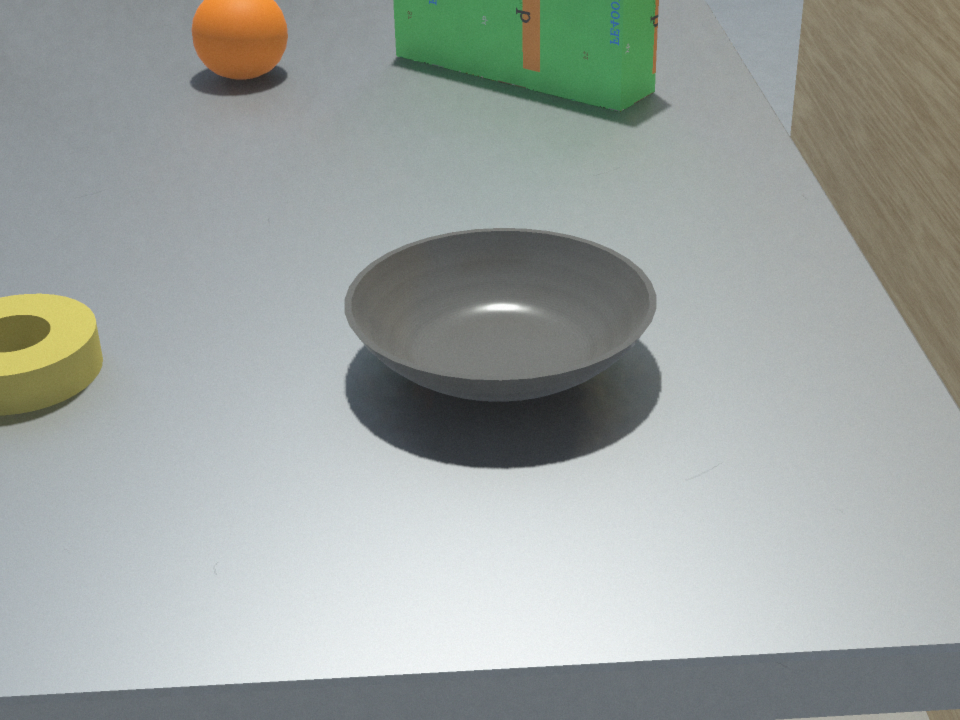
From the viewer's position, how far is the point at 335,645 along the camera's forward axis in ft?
1.555

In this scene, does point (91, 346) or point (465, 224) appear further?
point (465, 224)

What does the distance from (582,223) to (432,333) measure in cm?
13.7

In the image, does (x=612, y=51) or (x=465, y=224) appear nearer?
(x=465, y=224)

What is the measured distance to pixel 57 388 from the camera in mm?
600

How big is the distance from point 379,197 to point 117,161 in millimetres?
162

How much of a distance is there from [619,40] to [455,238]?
0.243m

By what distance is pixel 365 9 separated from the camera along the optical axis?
104.6cm

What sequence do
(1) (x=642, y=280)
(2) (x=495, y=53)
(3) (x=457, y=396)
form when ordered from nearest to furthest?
(3) (x=457, y=396), (1) (x=642, y=280), (2) (x=495, y=53)

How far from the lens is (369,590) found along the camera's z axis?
497 millimetres

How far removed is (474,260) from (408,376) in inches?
4.13

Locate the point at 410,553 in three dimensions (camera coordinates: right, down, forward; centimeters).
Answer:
(-2.5, 6.9, 51.4)

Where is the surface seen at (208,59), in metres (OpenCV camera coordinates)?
(-0.171, -0.189, 0.905)

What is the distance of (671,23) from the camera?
100.5 centimetres

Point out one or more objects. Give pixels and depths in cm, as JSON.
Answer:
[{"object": "bowl", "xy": [500, 311], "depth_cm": 65.4}]

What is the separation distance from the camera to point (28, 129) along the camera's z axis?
86.3 centimetres

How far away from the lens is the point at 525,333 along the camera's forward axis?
63.6 cm

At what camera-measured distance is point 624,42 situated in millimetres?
844
